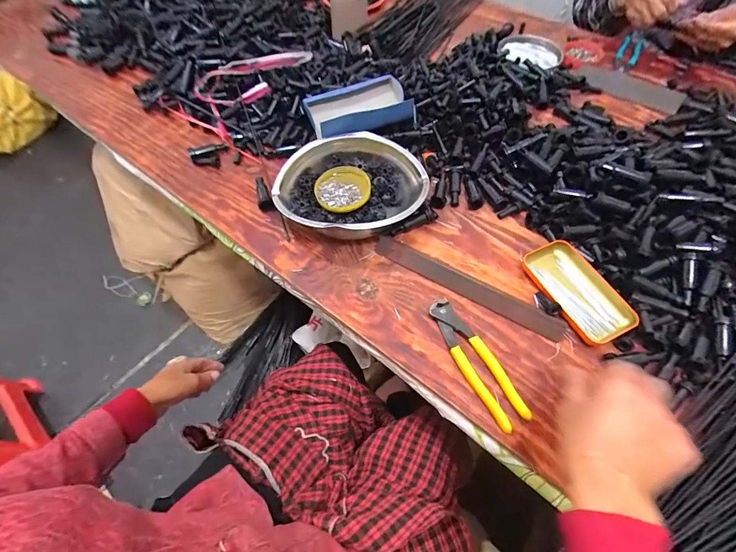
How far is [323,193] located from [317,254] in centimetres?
9.9

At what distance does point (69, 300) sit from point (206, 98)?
4.729 ft

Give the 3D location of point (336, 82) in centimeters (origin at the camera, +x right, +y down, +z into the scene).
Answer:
(-6.0, -36.4, 68.4)

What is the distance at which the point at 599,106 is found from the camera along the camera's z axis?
0.726m

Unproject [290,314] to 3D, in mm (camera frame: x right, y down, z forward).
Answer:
(-254, 126, 1180)

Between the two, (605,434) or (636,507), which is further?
(605,434)

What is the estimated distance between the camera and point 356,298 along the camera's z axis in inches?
19.39

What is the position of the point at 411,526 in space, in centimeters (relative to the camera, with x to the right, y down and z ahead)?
(5.7, 32.9, 47.5)

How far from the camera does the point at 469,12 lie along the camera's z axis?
997 mm

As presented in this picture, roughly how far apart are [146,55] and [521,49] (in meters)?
0.852

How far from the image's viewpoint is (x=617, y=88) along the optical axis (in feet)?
2.488

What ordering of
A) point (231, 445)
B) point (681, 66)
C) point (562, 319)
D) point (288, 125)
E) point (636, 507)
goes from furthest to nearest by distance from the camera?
point (681, 66) > point (288, 125) > point (231, 445) > point (562, 319) > point (636, 507)

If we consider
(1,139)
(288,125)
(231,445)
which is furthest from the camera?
(1,139)

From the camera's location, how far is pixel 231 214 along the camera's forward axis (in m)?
0.579

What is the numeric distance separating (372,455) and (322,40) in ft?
2.919

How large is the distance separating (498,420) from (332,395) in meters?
0.306

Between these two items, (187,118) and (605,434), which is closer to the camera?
(605,434)

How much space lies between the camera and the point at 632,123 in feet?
2.291

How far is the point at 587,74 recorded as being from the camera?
78.8 cm

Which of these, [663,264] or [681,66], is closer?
[663,264]

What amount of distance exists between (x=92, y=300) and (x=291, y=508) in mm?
1544

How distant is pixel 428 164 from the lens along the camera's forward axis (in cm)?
62.0

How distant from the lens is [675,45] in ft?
3.397
